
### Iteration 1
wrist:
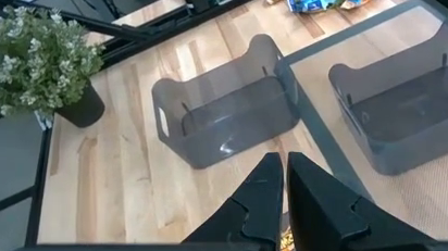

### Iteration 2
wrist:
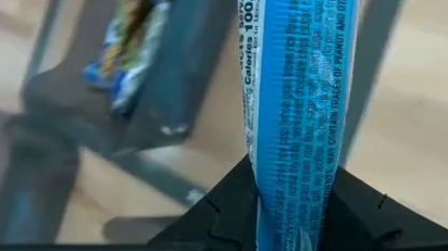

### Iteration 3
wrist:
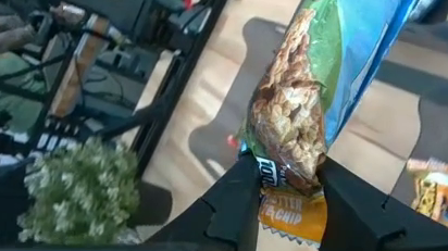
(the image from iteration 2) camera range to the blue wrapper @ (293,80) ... 0.074 meters.
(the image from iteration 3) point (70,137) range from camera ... 1.798 meters.
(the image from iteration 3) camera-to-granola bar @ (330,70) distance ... 0.091 meters.
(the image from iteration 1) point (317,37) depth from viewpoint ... 0.600 meters.
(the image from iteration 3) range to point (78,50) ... 1.569 meters.
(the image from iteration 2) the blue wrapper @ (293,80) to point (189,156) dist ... 0.268 meters.
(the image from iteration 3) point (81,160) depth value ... 0.532 meters.
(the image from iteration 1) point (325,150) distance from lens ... 0.459 meters.
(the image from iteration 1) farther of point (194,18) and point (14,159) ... Point (14,159).
